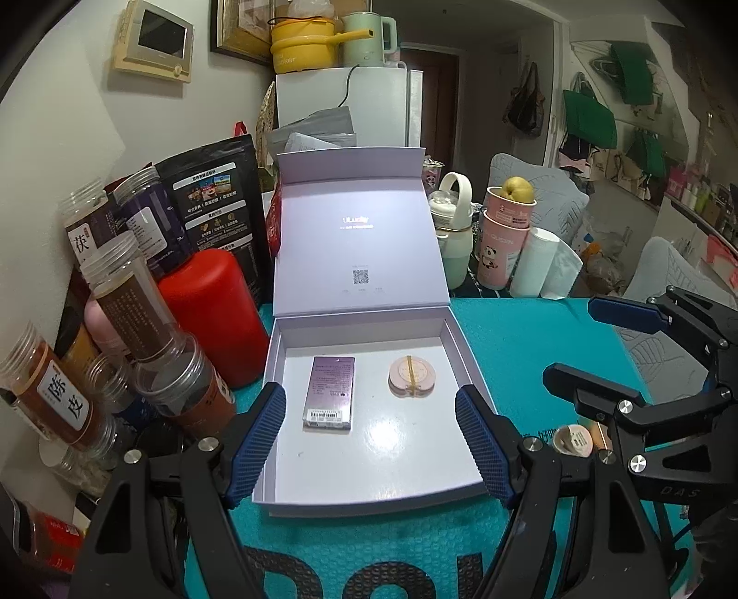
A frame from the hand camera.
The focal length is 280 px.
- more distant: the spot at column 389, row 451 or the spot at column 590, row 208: The spot at column 590, row 208
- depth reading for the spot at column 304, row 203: 389 millimetres
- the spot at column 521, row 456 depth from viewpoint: 67 millimetres
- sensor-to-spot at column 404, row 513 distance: 214 millimetres
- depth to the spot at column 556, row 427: 268 millimetres
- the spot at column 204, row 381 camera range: 229 millimetres
